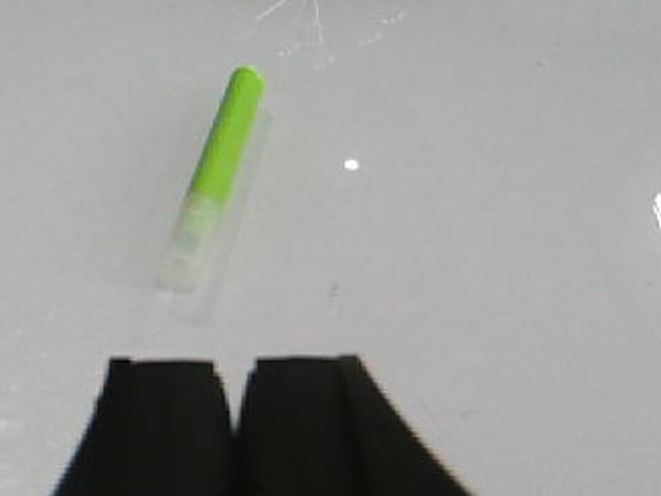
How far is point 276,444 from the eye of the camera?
0.100m

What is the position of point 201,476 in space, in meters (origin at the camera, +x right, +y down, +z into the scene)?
(-0.012, 0.021, 0.094)

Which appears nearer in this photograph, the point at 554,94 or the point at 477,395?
the point at 477,395

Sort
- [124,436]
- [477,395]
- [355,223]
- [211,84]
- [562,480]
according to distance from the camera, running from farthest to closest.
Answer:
1. [211,84]
2. [355,223]
3. [477,395]
4. [562,480]
5. [124,436]

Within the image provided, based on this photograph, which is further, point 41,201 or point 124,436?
point 41,201

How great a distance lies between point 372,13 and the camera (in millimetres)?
512

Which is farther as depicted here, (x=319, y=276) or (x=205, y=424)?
(x=319, y=276)

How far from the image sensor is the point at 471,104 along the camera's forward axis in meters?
0.448

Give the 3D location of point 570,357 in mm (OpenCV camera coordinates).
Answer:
(76, 34, 334)

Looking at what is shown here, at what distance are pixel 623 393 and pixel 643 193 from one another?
0.108 m

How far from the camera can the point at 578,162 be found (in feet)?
1.366

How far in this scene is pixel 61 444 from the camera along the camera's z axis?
0.294 m

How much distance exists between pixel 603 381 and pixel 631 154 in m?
0.131

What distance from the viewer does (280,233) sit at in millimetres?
373

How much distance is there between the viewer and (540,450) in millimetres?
305

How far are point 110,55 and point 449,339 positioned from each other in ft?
0.755

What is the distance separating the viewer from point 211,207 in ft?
1.225

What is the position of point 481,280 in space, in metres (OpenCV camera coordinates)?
(0.052, 0.011, 0.359)

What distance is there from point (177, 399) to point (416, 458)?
2.6 cm

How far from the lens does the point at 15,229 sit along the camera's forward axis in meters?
0.365

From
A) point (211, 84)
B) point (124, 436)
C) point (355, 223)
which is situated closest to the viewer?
point (124, 436)

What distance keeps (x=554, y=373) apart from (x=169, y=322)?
0.124 metres

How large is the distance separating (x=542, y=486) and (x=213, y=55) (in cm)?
26.4
